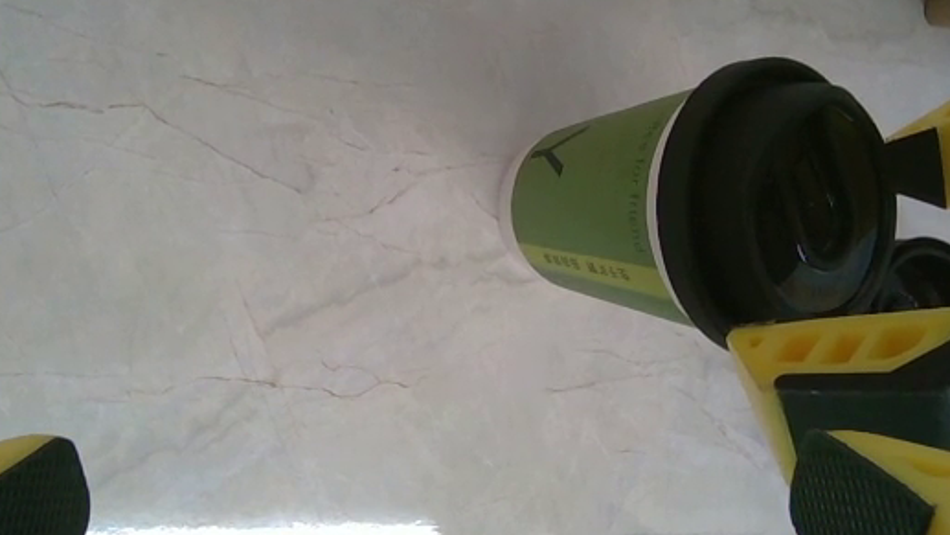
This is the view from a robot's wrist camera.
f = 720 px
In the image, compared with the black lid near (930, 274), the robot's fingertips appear lower.
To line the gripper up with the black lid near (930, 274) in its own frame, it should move 253 mm right and 122 mm down.
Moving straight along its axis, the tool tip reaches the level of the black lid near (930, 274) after 241 mm.
